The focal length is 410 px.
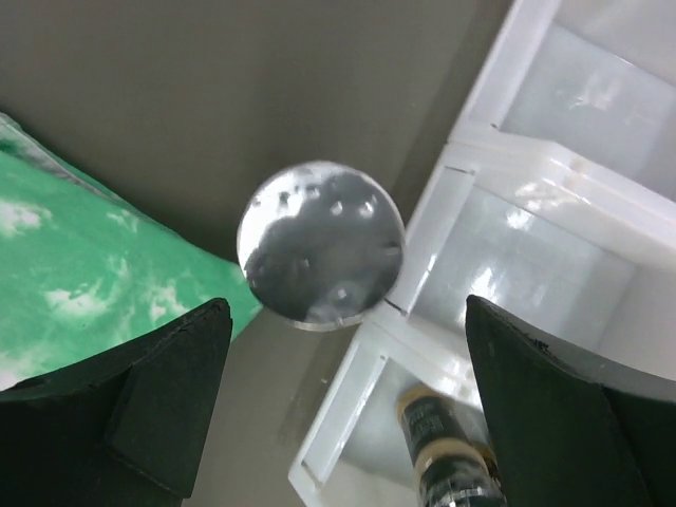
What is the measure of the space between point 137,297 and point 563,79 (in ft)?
1.022

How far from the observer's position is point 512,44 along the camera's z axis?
242 millimetres

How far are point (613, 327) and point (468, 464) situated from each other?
166 millimetres

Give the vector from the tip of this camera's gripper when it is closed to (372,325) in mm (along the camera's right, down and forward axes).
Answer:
(17, 25, 106)

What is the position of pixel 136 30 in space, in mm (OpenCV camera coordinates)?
(-135, -146, 267)

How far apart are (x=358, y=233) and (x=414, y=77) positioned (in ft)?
0.609

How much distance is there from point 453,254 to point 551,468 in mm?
211

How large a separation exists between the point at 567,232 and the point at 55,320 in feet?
1.139

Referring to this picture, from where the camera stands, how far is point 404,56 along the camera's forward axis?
0.276 metres

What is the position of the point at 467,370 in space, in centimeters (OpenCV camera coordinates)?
(6.6, 6.1, 21.8)

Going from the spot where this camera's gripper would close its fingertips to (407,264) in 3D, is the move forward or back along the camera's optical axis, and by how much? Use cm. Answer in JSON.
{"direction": "forward", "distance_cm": 10.1}

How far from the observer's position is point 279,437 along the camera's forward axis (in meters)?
0.298

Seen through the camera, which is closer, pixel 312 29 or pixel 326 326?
pixel 326 326

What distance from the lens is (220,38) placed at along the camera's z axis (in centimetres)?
27.0

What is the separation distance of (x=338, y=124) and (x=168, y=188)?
0.123 m

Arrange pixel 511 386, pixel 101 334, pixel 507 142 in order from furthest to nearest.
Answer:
1. pixel 101 334
2. pixel 507 142
3. pixel 511 386

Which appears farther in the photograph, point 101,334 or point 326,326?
point 101,334

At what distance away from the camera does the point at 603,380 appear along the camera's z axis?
0.245 feet

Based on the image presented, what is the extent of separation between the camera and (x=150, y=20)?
0.874 feet

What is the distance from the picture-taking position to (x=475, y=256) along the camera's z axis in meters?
0.289

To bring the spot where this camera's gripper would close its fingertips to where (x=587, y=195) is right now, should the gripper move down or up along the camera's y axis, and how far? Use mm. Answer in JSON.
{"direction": "up", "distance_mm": 49}

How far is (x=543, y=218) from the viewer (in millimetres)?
285

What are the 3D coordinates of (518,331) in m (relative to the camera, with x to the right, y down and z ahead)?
(0.046, 0.020, 0.107)

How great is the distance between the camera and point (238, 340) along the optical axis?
0.289 m

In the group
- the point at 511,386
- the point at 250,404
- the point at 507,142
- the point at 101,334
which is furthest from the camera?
the point at 250,404

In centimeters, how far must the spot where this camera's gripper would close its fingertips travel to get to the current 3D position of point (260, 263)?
3.5

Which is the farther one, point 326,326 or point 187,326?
point 326,326
